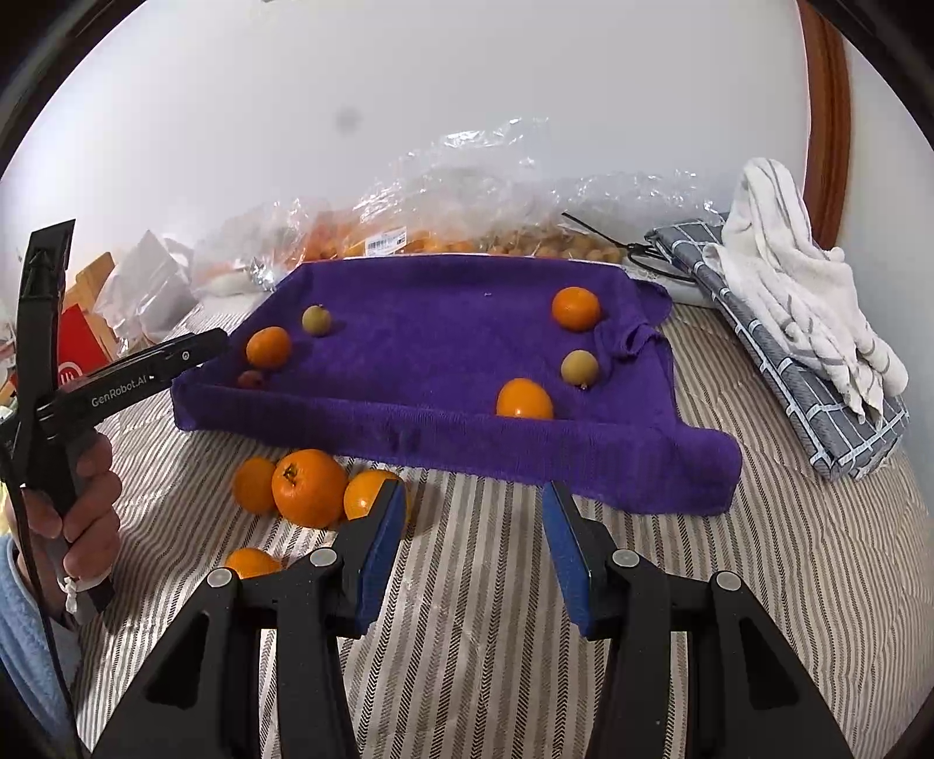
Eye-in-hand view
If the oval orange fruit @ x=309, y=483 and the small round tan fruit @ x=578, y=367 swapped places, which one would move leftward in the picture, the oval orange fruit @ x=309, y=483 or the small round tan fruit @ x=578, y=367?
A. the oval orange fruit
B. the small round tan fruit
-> B
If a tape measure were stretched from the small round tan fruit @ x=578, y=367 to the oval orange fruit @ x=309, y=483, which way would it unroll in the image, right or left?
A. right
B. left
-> B
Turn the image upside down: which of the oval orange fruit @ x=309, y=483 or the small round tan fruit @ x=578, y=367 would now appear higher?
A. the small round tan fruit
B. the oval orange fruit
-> B
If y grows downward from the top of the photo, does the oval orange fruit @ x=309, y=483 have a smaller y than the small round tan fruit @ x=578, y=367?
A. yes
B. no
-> B
